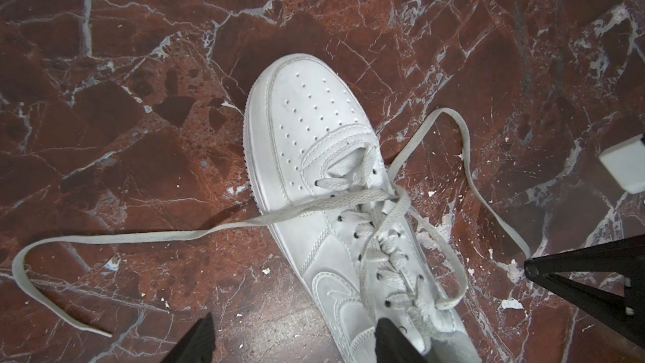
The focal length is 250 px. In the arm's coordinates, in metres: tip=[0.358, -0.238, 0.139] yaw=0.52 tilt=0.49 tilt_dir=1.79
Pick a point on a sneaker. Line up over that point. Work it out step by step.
Sneaker: at (333, 205)
Going straight down, the gripper lands at: (268, 252)
Gap right in the image ≈ 0.036 m
Gap up in the image ≈ 0.043 m
Image right, in the arm's axes = (cos(yaw), sin(yaw)) = (cos(0.52), sin(0.52)) = (0.868, 0.497)
Image up, in the arm's axes = (-sin(yaw), cos(yaw)) = (-0.497, 0.868)
Move = gap right × image right + gap up × image up = 0.036 × (0.868, 0.497) + 0.043 × (-0.497, 0.868) = (0.010, 0.055) m
New position = tip + move = (0.358, -0.238) + (0.010, 0.055) = (0.368, -0.183) m
Length of the move = √(0.010² + 0.055²) = 0.056 m
Lined up before the move (within 0.02 m)? 0.056 ≥ 0.02, so no
